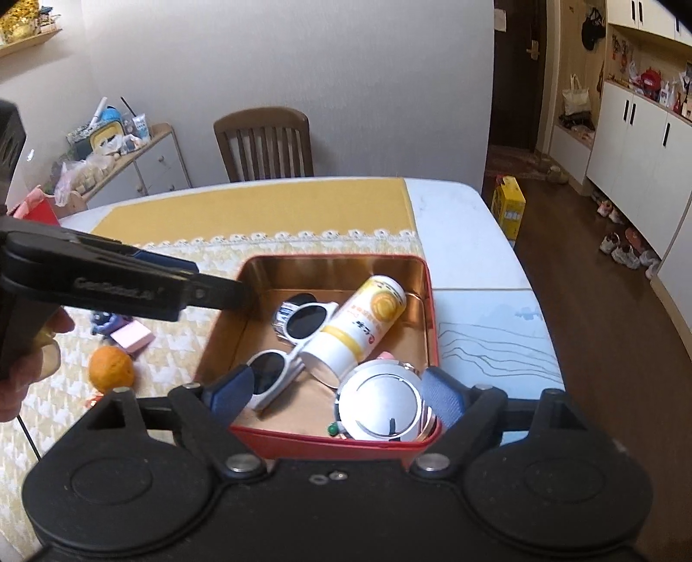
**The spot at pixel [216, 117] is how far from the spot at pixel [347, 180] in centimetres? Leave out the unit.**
87.1

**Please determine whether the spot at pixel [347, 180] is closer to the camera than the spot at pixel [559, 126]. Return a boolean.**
True

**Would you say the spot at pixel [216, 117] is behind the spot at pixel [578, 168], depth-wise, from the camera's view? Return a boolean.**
False

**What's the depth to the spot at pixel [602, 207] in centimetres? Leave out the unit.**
164.3

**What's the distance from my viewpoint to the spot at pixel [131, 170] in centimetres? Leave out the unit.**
86.5

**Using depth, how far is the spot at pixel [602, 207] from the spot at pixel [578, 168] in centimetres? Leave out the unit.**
42.0

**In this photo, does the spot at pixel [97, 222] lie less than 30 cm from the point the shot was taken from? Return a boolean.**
False

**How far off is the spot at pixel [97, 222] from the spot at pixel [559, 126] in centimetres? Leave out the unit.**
305.5

